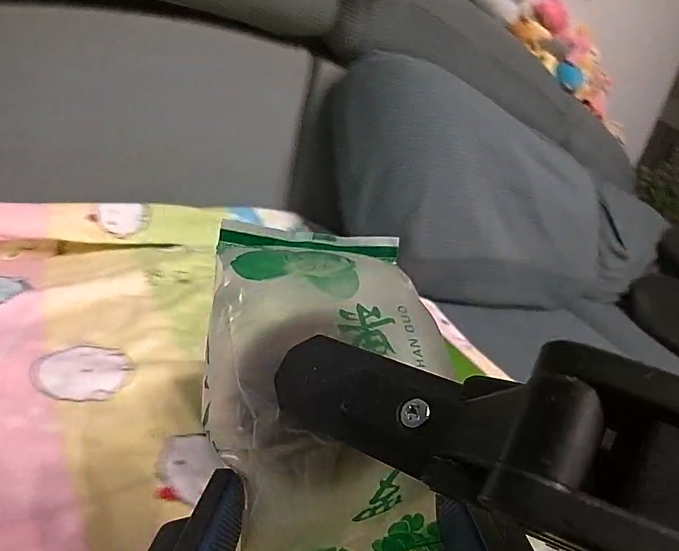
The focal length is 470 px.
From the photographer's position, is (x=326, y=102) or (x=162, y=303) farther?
(x=326, y=102)

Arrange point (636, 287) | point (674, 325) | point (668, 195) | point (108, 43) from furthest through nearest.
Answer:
1. point (668, 195)
2. point (636, 287)
3. point (674, 325)
4. point (108, 43)

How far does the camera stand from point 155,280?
490mm

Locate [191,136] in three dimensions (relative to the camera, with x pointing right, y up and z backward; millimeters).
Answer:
(-198, 194, -601)

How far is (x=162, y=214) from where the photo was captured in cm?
57.9

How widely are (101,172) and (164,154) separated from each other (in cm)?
8.7

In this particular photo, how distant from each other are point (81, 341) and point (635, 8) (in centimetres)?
204.3

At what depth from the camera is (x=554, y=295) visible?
90.6 centimetres

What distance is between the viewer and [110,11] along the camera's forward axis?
481 millimetres

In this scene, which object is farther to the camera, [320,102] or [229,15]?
[320,102]

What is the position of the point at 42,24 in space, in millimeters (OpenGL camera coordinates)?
(-354, 327, -433)

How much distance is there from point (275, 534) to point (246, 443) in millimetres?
23

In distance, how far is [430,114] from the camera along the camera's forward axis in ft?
2.041

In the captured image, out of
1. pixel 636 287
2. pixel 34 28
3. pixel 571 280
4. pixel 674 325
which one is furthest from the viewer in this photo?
pixel 636 287

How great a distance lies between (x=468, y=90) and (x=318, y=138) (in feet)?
0.803

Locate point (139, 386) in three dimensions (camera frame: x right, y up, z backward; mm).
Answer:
(-157, -82, -336)

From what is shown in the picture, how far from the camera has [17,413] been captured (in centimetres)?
26.8

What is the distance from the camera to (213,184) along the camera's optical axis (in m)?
0.639

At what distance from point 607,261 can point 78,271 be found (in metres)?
1.212

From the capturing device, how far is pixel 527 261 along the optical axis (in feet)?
2.564

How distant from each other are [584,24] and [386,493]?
1.669 m

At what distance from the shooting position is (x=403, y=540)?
103mm

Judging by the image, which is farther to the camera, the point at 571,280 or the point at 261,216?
the point at 571,280
